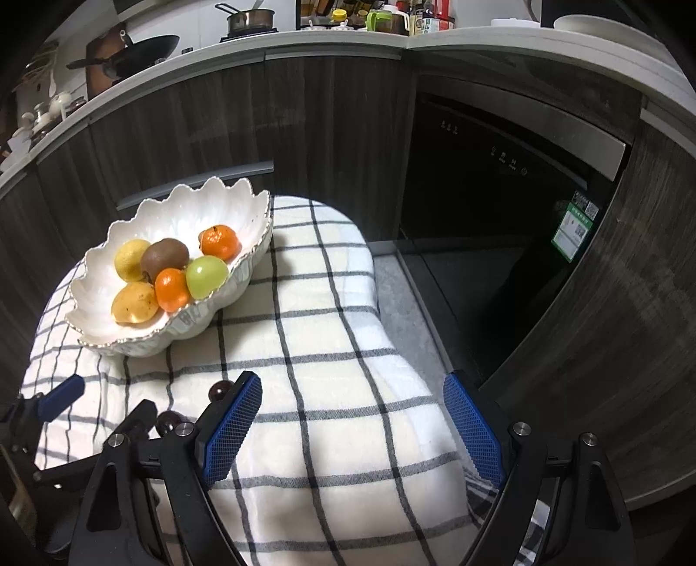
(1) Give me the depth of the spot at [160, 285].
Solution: Approximately 222 mm.
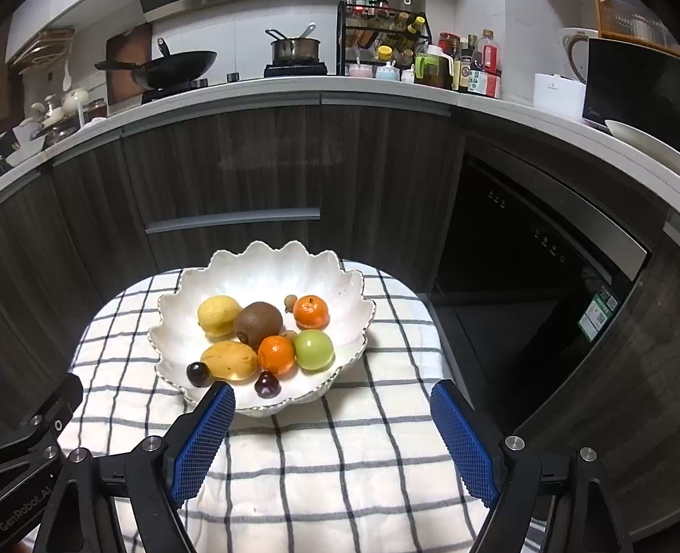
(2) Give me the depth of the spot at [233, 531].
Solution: Approximately 179 mm.
